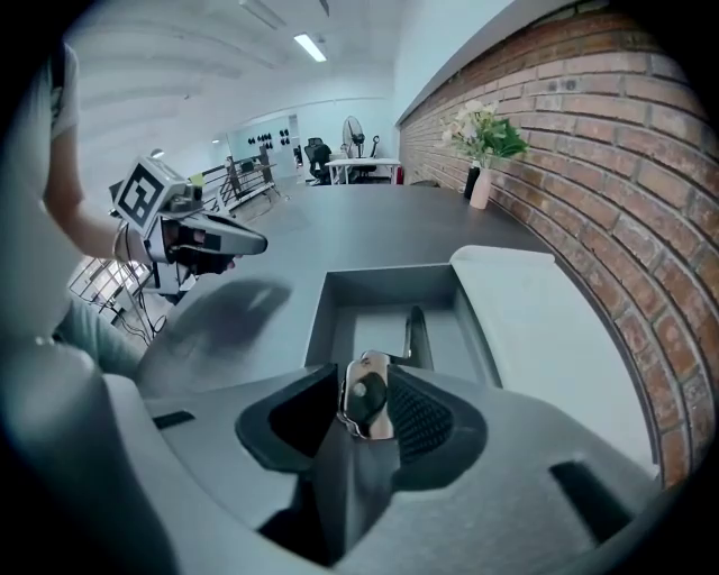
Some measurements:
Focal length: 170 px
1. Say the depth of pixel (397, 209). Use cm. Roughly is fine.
Seen from the camera, pixel (397, 209) lies at a depth of 44 cm.
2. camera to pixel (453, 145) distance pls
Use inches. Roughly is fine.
The distance between the lens and pixel (453, 145) is 15 in.
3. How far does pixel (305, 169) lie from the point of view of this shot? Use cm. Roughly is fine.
The z-distance from the camera to pixel (305, 169) is 421 cm.
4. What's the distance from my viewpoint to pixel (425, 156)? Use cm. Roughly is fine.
Looking through the camera, pixel (425, 156) is about 147 cm away.
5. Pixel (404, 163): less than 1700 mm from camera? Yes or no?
No
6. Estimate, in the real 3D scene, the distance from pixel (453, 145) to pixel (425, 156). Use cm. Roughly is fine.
The direct distance between pixel (453, 145) and pixel (425, 156) works out to 146 cm.
